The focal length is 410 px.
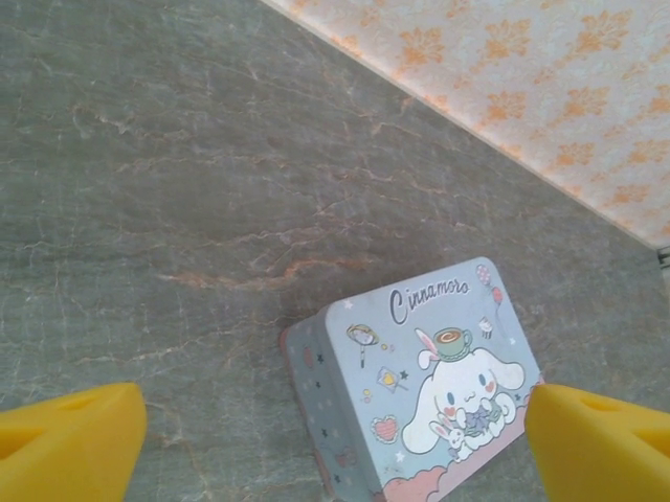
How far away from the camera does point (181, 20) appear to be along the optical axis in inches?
14.20

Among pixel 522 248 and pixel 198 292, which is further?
pixel 522 248

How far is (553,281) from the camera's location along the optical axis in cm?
51.2

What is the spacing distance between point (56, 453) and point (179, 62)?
34.8 centimetres

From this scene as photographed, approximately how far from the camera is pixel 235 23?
39.2 cm

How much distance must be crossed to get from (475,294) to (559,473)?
24.1cm

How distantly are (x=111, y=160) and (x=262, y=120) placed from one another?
0.438 feet

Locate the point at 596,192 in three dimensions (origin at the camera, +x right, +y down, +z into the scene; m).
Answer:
(0.423, -0.094, 0.648)

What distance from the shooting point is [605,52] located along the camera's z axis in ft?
1.494

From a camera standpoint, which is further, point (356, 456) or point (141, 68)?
point (141, 68)

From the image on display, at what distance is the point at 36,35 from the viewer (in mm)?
290

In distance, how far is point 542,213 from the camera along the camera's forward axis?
55.7cm

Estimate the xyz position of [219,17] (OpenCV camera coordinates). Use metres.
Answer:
(-0.104, -0.222, 0.385)

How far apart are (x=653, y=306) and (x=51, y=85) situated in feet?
2.629

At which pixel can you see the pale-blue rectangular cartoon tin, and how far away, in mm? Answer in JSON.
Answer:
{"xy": [429, 377], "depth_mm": 265}

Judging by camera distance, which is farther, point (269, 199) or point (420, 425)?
point (269, 199)

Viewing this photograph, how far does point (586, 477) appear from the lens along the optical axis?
0.074 meters

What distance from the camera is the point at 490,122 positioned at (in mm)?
556
